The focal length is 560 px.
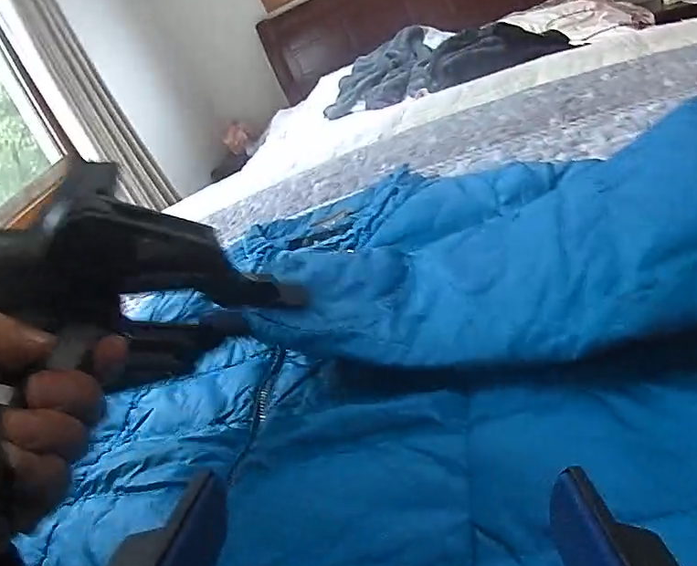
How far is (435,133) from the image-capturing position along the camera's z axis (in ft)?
2.042

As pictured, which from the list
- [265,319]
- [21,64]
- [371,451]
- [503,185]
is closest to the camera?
[371,451]

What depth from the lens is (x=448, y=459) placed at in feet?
0.688

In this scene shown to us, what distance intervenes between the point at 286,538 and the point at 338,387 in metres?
0.096

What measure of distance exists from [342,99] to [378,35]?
63.2 centimetres

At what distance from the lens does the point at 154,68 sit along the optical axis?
9.544ft

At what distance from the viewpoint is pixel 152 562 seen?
82mm

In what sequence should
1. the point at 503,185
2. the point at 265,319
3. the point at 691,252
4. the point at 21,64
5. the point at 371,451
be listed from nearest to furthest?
1. the point at 691,252
2. the point at 371,451
3. the point at 265,319
4. the point at 503,185
5. the point at 21,64

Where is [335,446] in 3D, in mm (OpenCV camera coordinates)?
(-6, 74, 249)

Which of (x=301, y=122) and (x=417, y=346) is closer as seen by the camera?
(x=417, y=346)

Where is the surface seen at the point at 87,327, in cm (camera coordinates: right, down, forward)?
(-11.6, 1.8, 23.0)

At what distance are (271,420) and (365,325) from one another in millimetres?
75

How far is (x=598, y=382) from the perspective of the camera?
210 millimetres

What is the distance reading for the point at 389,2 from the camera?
2726mm

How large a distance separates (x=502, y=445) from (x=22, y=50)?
8.422ft

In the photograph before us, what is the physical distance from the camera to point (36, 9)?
6.517 feet

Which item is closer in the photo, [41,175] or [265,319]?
[265,319]

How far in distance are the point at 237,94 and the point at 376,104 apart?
129.6cm

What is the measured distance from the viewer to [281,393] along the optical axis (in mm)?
322

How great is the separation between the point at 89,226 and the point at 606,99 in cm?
48.6

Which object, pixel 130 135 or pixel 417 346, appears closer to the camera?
pixel 417 346

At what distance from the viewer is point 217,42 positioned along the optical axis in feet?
10.223

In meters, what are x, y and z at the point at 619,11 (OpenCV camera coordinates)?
(1.154, -1.221, 2.052)
